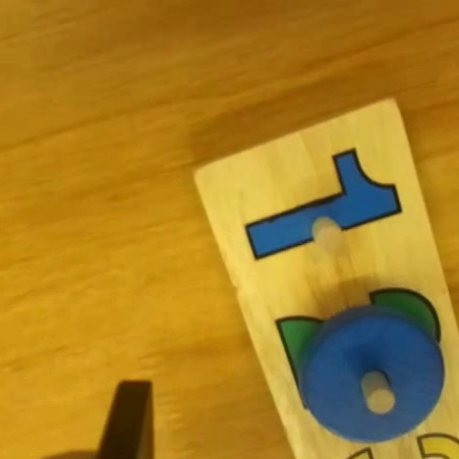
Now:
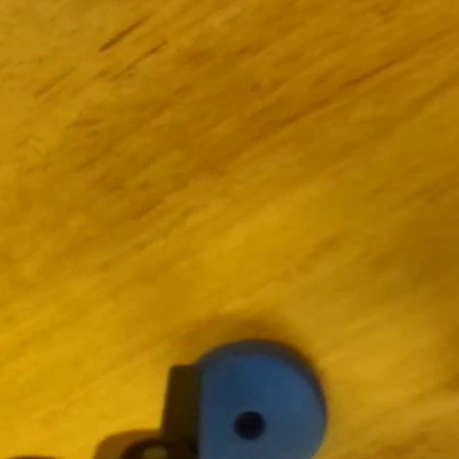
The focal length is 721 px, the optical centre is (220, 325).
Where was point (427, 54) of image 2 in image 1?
[17, 269]
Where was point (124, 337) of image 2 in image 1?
out of view
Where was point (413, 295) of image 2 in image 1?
out of view
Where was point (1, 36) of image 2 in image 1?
out of view
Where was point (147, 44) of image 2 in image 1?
out of view
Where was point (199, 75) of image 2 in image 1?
out of view
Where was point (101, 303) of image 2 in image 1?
out of view
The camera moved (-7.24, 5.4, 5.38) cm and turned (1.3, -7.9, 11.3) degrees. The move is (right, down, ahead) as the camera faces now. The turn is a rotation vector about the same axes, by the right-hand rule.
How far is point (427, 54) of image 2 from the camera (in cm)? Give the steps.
Same point in image 1: (17, 269)
Lens distortion: small
Corrected for the turn = (17, 269) rotated by (-1.3, 7.9, -11.3) degrees = (115, 317)
Parallax in x = 115 − 427 = -312 px
Pixels from centre = 115 − 220 = -105 px
Depth = (focal length × move right − pixels from centre × move ahead) ÷ parallax = (721 × (-7.24) − (-105) × 5.38) ÷ (-312) = (-5220.04 − (-564.9)) ÷ (-312) = -4655.14 ÷ (-312) = 14.9 cm
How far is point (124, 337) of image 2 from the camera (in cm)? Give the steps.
Same point in image 1: out of view, so can't triangulate
Depth by eye ≈ 17.8 cm
